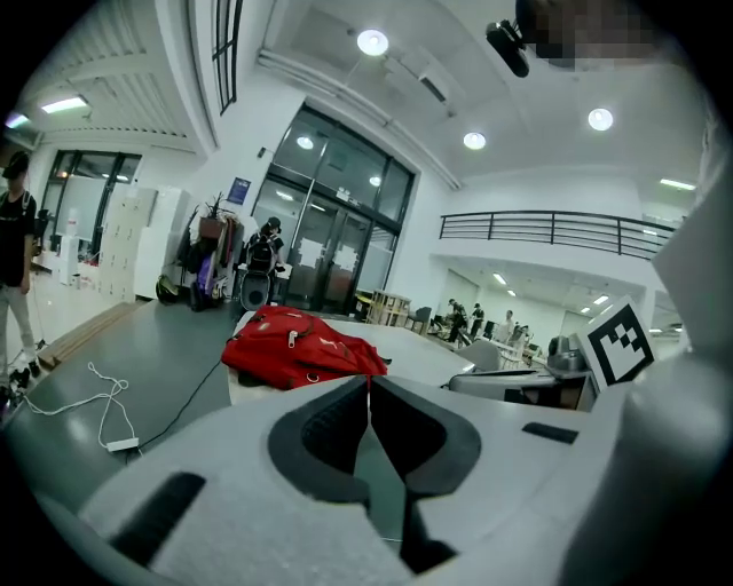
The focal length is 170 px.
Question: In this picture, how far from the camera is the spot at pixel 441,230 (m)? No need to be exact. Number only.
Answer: 4.9

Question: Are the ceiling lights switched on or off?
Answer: Switched on

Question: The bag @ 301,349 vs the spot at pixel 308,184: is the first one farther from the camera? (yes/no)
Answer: no

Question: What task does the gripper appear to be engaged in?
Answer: The gripper appears to be reaching towards or handling a red fabric item on the table.

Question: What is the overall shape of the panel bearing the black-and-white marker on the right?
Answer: Roughly square

